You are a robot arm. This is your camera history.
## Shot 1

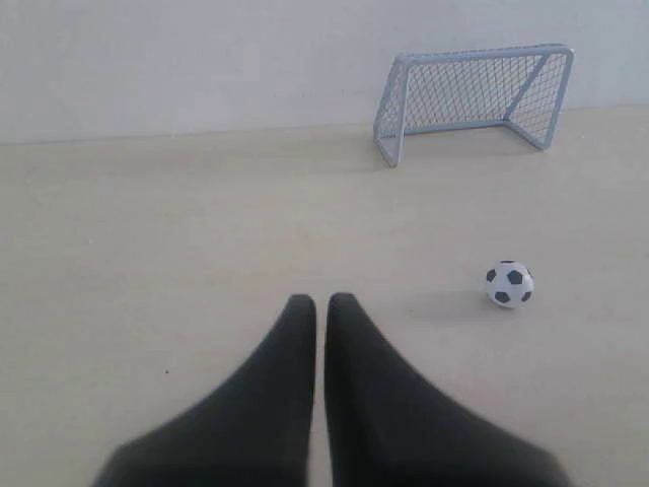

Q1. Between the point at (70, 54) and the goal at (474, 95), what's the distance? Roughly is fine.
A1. around 50 cm

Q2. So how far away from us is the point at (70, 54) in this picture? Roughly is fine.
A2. around 58 cm

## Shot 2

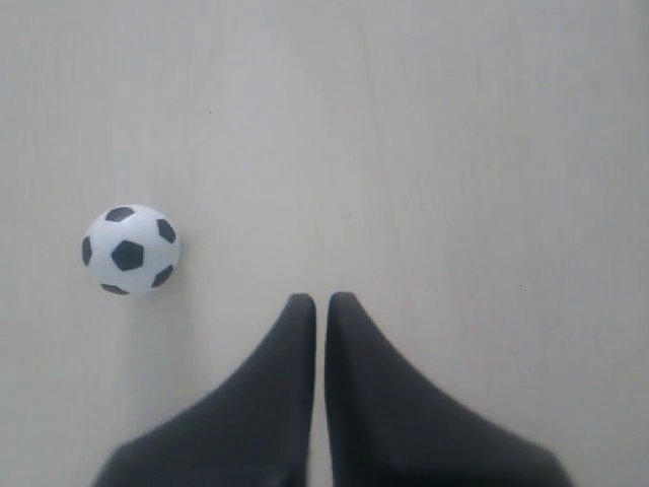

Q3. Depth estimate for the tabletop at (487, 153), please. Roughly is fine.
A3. around 17 cm

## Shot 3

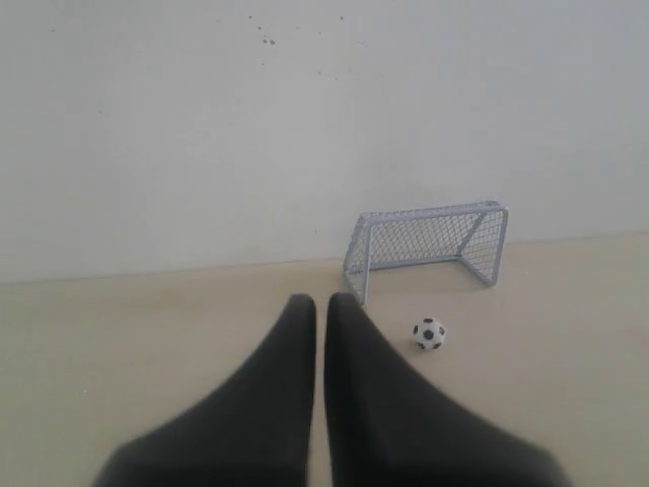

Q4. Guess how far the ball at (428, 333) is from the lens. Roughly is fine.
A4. around 57 cm

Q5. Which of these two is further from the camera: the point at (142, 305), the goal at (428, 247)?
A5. the goal at (428, 247)

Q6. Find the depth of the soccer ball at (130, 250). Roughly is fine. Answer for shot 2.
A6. around 18 cm

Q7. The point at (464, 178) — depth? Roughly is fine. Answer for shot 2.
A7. around 17 cm

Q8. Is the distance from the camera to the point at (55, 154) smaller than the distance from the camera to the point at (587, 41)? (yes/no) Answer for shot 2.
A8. no

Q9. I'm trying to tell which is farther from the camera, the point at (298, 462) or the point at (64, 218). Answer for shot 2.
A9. the point at (64, 218)

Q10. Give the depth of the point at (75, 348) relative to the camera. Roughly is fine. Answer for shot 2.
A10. around 22 cm

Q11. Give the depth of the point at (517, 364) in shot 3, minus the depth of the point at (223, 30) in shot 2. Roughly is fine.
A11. 34 cm

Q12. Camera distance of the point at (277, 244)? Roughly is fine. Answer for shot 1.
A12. around 46 cm

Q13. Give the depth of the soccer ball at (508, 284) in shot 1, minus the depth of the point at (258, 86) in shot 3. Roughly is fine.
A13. -27 cm

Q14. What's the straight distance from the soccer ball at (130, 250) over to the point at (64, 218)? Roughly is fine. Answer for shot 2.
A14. around 6 cm

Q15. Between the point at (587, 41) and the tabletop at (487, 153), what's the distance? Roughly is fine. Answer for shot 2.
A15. around 5 cm

